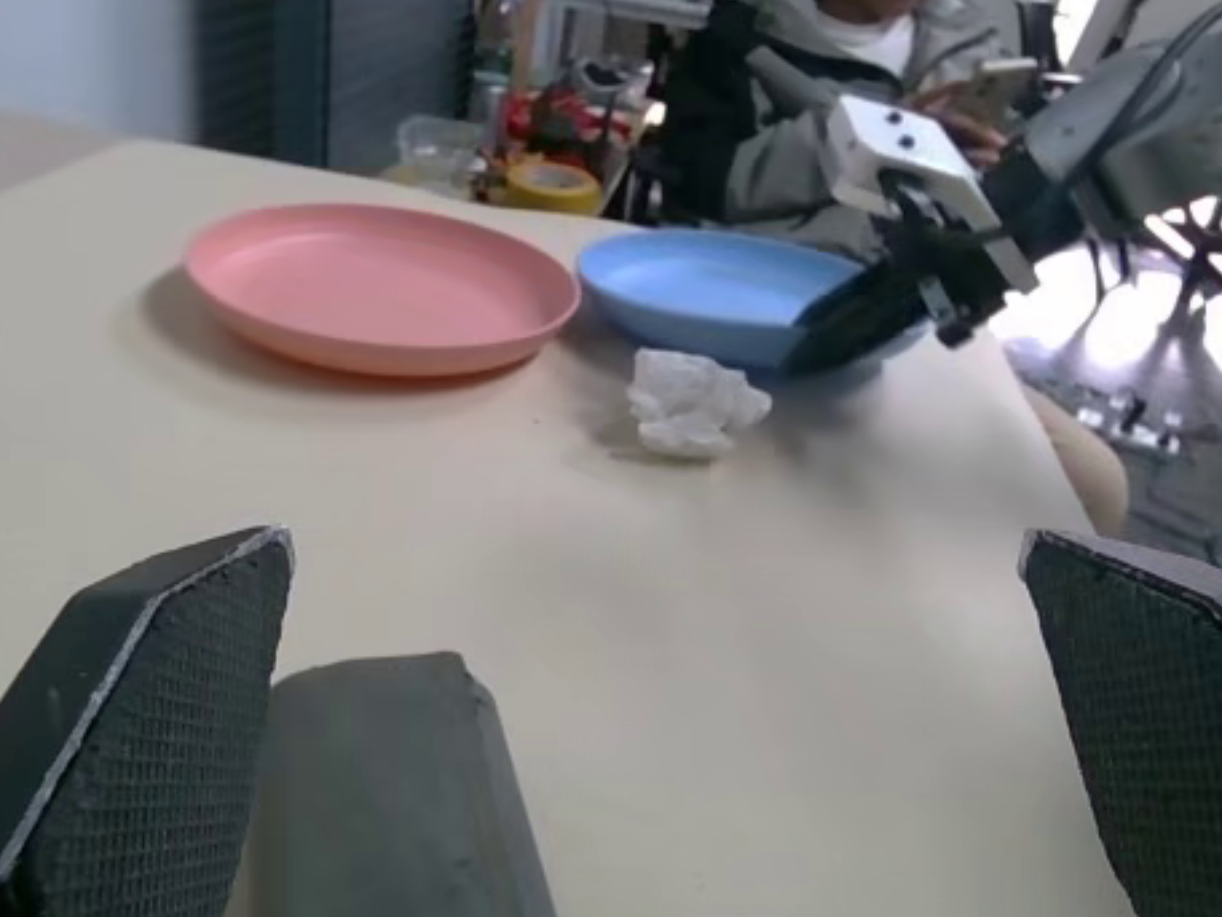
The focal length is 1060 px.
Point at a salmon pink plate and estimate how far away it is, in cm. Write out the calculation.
Location: (355, 290)
Endpoints: (189, 269), (573, 312)
Size in pixels = √((573 - 189)² + (312 - 269)²) = 386 px
Physical size ≈ 19.1 cm
Distance = focal length · physical size / size in pixels = 1060 · 19.1 / 386 = 52.5 cm
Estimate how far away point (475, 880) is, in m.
0.215
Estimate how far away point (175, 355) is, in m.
0.468
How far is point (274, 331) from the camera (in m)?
0.458
